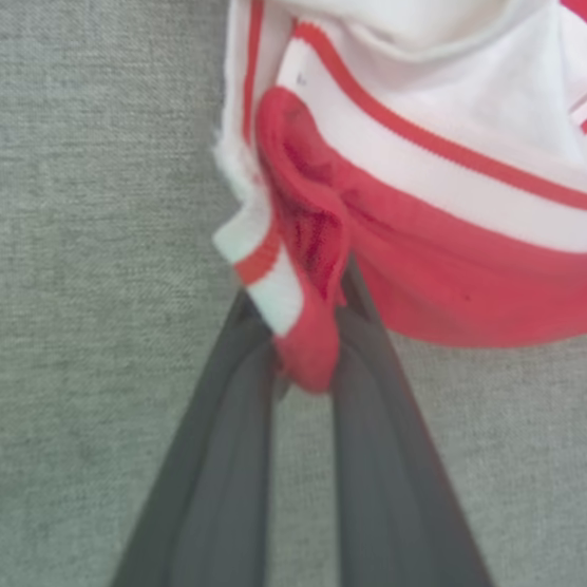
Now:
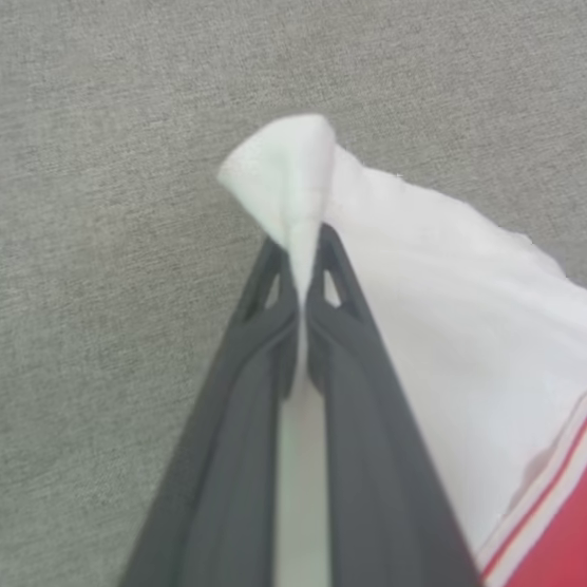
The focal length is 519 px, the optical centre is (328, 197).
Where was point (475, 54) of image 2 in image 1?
out of view
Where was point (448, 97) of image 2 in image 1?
out of view
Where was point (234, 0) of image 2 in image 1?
out of view
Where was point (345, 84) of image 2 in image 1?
out of view
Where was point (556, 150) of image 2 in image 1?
out of view
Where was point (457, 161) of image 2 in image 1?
out of view
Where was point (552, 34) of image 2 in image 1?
out of view
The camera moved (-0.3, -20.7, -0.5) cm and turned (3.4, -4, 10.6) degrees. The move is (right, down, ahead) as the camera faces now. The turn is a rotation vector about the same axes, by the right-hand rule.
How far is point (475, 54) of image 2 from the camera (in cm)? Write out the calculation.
Match in image 1: out of view, so can't triangulate
Depth by eye ≈ 24.4 cm
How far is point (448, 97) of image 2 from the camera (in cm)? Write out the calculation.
Match in image 1: out of view, so can't triangulate
Depth by eye ≈ 23.3 cm
